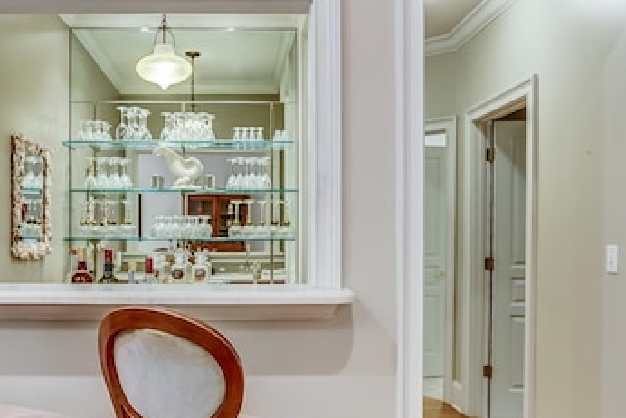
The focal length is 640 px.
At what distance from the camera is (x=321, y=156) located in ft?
6.77

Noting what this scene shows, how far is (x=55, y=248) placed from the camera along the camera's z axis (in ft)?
12.6

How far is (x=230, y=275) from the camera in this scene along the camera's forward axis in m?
3.31

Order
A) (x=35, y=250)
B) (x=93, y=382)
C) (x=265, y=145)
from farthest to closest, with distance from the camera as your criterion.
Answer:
(x=35, y=250) > (x=265, y=145) > (x=93, y=382)

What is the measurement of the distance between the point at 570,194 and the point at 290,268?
143 cm

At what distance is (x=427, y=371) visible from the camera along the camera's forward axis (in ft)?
18.9

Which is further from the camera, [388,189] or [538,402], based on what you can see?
[538,402]

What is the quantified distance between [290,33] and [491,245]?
2.09 meters

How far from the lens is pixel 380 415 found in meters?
2.05

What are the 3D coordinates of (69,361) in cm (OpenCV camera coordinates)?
(-78, 49, 196)

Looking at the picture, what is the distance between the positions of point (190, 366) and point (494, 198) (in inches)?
141

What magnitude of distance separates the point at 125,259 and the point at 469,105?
8.55ft

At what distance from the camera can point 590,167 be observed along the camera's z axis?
9.96 feet

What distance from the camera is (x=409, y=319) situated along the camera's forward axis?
6.78ft

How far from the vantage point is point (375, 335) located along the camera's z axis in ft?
6.77

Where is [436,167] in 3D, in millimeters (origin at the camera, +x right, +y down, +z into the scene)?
(1041, -344, 5600)

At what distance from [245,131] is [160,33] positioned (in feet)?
7.47

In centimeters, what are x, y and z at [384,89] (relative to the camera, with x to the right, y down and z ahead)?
(22, -38, 211)

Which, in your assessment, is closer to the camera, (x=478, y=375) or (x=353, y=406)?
(x=353, y=406)

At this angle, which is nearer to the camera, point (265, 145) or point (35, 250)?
point (265, 145)

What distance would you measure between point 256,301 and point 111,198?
1.73 metres

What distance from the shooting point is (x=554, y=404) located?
3.28m

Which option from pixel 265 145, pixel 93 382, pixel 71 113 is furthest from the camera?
pixel 71 113
